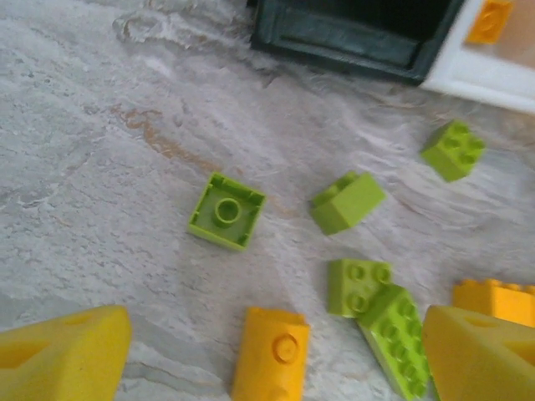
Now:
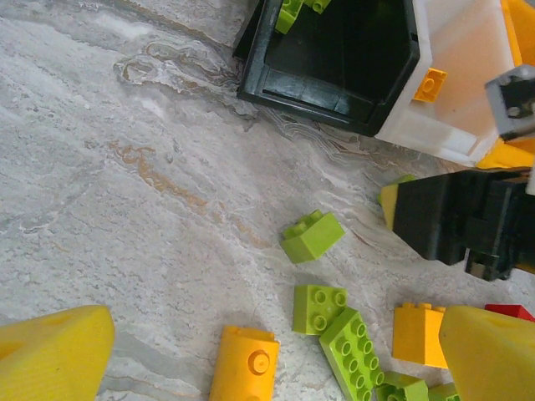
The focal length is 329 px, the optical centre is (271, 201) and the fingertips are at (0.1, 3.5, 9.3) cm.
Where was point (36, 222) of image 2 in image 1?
[35, 196]
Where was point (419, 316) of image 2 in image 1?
[484, 294]
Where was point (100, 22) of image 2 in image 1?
out of view
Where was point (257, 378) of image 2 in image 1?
[283, 366]
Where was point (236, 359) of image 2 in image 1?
[259, 345]
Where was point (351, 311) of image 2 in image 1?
[398, 289]
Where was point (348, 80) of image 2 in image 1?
[384, 18]
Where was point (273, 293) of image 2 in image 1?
[303, 270]
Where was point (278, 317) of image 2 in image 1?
[310, 296]
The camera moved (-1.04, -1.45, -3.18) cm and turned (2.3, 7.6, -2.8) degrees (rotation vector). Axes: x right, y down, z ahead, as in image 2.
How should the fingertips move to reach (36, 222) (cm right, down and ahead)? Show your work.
Match in image 1: (35, 196)
Lens distortion: small
With the camera's turn undone = (35, 196) rotated by (-2.3, -7.6, 2.8) degrees = (-38, 195)
Disparity in x = -38 - 36 = -74 px
Pixels from centre = -38 - 271 = -309 px
Depth = (focal length * move right - pixels from centre * move ahead) / disparity = (329 * (-1.04) - (-309) * (-3.18)) / (-74) = (-342.16 - 982.62) / (-74) = -1324.78 / (-74) = 17.9 cm
Right of the camera ~ -13.0 cm
Down from the camera ~ 1.2 cm
Offset = (right, down, depth) - fingertips = (-13.0, 1.2, 17.9) - (0.1, 3.5, 9.3) = (-13.1, -2.3, 8.6) cm
Between the fingers? no
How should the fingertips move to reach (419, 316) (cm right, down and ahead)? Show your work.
Match in image 1: (484, 294)
Lens distortion: small
With the camera's turn undone = (484, 294) rotated by (-2.3, -7.6, 2.8) degrees = (424, 310)
Disparity in y = 310 - 316 = -6 px, too small to triangulate
Depth ~ 24.3 cm
Right of the camera = (x - centre x) * depth / focal length = (419 - 271) * 24.3 / 329 = 10.9 cm
Down from the camera = (y - centre y) * depth / focal length = (316 - 201) * 24.3 / 329 = 8.5 cm
Offset = (right, down, depth) - fingertips = (10.9, 8.5, 24.3) - (0.1, 3.5, 9.3) = (10.8, 5.0, 15.0) cm
Between the fingers? no
